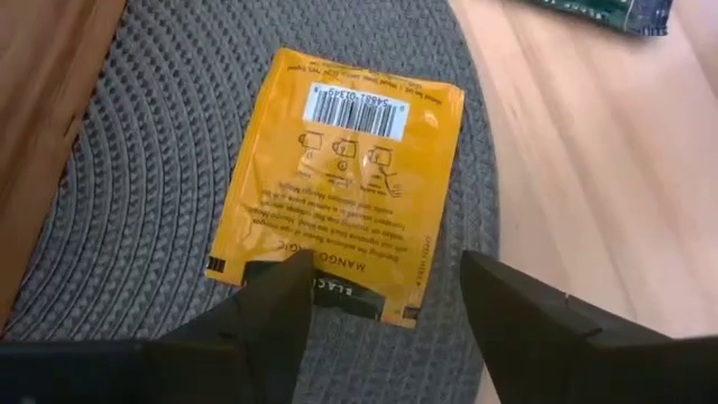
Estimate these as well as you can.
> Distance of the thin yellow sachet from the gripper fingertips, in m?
0.027 m
